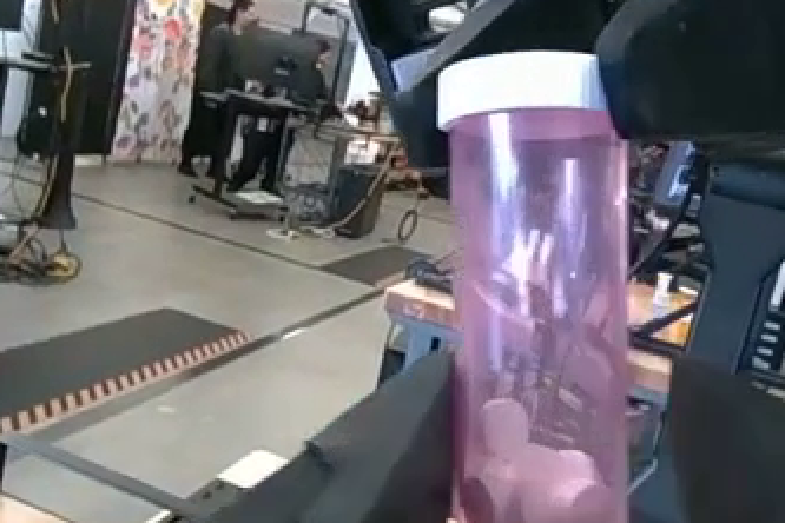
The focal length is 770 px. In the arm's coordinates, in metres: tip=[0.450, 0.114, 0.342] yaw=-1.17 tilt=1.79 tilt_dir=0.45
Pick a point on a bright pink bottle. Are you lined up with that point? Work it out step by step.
Bright pink bottle: at (541, 321)
Where the gripper would land if lowered straight down: (577, 391)
Error right in the image ≈ -0.009 m
Error up in the image ≈ -0.005 m, after correcting for the viewing angle (in raw pixels, the point is above the landing spot)
Image right, in the arm's axes = (cos(yaw), sin(yaw)) = (cos(-1.17), sin(-1.17)) = (0.390, -0.921)
Image up, in the arm's axes = (-sin(yaw), cos(yaw)) = (0.921, 0.390)
Move = error right × image right + error up × image up = -0.009 × (0.390, -0.921) + (-0.005) × (0.921, 0.390) = (-0.008, 0.006) m
Target = tip + move = (0.450, 0.114) + (-0.008, 0.006) = (0.442, 0.120) m
Length of the move = √((-0.008)² + 0.006²) = 0.010 m
Lined up (within 0.02 m)? 0.010 < 0.02, so yes
